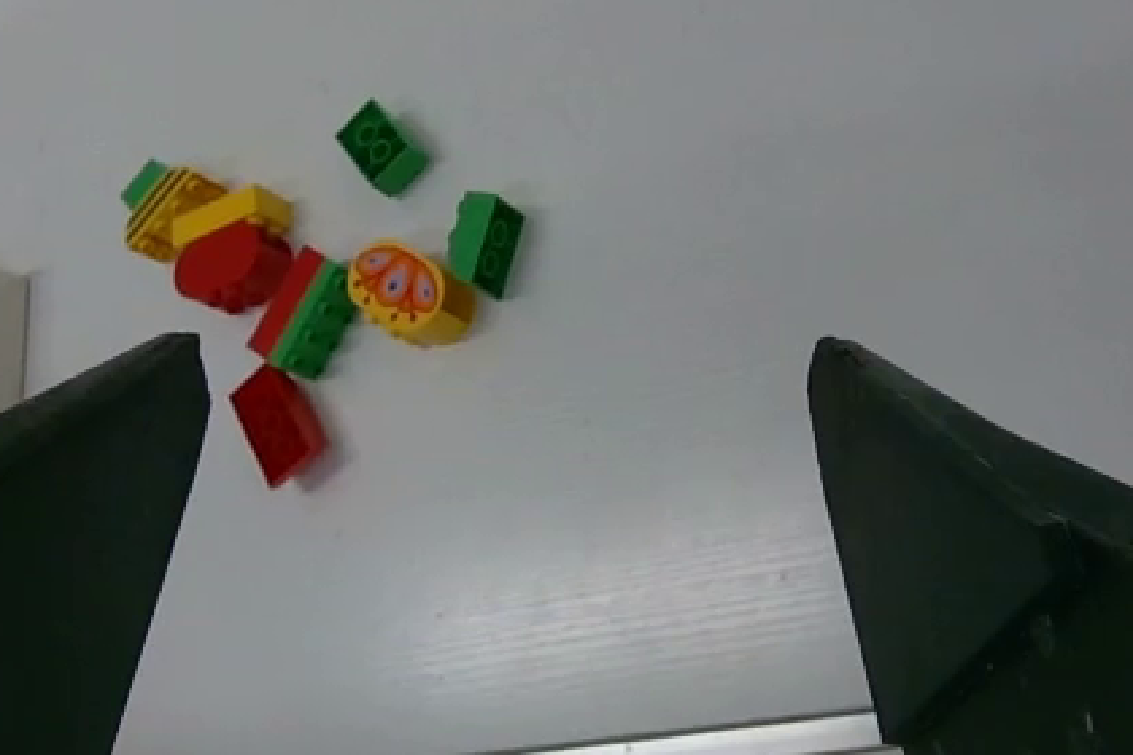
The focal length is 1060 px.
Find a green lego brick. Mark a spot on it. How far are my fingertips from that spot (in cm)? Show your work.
Where the fingertips would meet: pixel (502, 365), depth ≈ 14.9 cm
Green lego brick: pixel (486, 225), depth ≈ 52.5 cm
Ahead = object depth − fingertip depth = 52.5 − 14.9 = 37.6 cm
Right of the fingertips ≈ -2.2 cm
Down from the fingertips ≈ -2.1 cm
Straight-line distance = √(ahead² + right² + down²) = √(37.6² + (-2.2)² + (-2.1)²) = 37.7 cm
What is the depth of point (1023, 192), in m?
0.441
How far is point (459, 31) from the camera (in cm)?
61.6
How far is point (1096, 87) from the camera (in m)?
0.441
